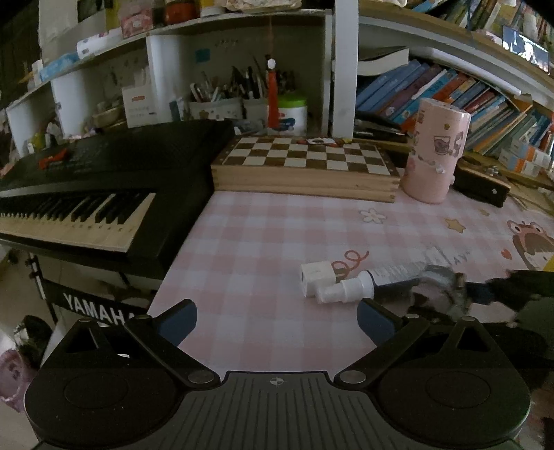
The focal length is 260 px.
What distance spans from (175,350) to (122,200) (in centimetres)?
38.2

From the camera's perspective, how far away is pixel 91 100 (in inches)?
25.00

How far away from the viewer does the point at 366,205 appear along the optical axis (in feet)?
1.207

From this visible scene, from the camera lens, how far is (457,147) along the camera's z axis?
12.21 inches

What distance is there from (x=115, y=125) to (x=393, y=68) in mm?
748

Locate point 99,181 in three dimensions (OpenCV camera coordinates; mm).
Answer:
(-339, -107, 397)

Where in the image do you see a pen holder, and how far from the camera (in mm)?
(222,104), 576 mm

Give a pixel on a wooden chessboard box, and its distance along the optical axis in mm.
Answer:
(304, 162), 376 mm

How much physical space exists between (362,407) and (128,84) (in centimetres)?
100.4

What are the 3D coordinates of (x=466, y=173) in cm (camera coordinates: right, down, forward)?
(35.2, -12.1, 38.0)

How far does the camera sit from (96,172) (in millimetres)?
414

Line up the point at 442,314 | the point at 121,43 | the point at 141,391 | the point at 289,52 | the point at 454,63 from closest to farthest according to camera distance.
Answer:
the point at 141,391 < the point at 442,314 < the point at 454,63 < the point at 121,43 < the point at 289,52

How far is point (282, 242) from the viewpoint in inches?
12.30

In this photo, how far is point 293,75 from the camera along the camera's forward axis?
603 millimetres

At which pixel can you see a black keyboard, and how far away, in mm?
(90, 193), 392 mm

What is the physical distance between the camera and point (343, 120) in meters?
0.443

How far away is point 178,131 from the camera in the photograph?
0.475m

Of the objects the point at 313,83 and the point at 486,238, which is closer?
the point at 486,238

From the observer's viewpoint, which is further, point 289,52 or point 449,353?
point 289,52

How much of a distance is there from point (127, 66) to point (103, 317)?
859 mm
